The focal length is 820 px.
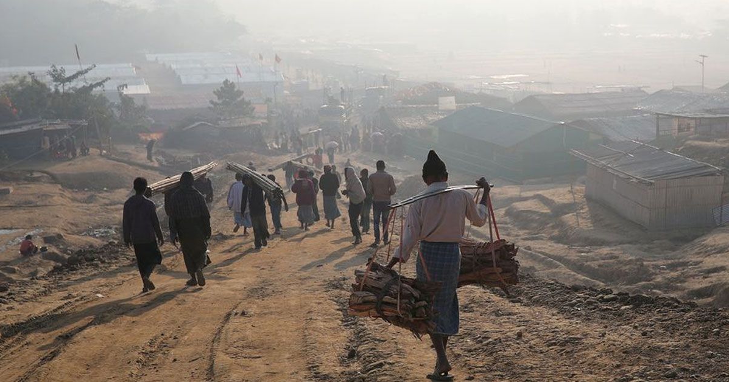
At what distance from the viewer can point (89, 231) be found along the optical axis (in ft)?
80.5

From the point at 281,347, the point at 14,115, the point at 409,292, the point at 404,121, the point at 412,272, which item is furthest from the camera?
the point at 404,121

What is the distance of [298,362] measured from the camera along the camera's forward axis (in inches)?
305

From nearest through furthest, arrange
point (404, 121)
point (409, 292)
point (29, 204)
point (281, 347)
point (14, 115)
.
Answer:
point (409, 292), point (281, 347), point (29, 204), point (14, 115), point (404, 121)

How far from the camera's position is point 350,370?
754 cm

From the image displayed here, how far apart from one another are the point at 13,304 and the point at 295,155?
3304 cm

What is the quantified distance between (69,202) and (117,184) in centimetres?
421

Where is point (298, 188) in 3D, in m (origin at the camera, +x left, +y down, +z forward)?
(1.38, -0.04, 17.33)

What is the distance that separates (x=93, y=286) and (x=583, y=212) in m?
13.8

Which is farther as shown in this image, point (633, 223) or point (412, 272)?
point (633, 223)

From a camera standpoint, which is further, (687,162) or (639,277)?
(687,162)

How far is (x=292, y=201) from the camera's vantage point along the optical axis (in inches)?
1009

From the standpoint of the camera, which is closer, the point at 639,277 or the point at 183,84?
the point at 639,277

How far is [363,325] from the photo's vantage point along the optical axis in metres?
9.05

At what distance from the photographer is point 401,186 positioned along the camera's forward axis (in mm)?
31626

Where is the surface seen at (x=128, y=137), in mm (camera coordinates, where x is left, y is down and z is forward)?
(13251, -3030, 46339)

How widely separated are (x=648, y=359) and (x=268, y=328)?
13.3ft

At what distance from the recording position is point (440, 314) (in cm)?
677

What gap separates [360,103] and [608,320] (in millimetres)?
56078

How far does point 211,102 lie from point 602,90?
93.3 feet

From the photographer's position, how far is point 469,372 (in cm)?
722

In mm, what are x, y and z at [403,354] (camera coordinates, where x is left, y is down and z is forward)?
(-368, 1548, 7774)

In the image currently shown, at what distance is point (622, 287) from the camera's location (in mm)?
14330
